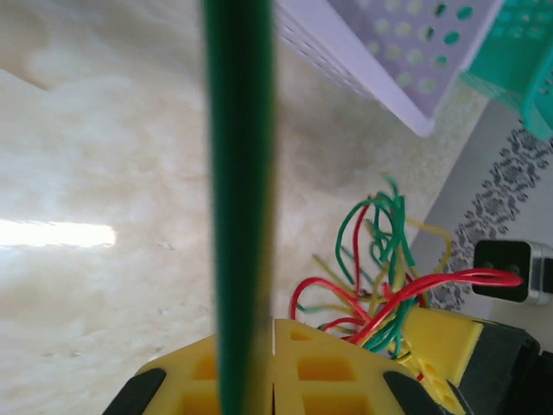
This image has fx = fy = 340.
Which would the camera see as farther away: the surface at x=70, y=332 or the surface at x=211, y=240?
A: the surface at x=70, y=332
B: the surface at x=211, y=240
B
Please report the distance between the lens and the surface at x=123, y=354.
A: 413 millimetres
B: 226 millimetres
B
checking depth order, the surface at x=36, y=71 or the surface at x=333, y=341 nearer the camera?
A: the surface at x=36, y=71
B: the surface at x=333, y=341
B
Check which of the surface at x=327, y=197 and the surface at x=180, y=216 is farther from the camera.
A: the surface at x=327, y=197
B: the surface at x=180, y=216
A
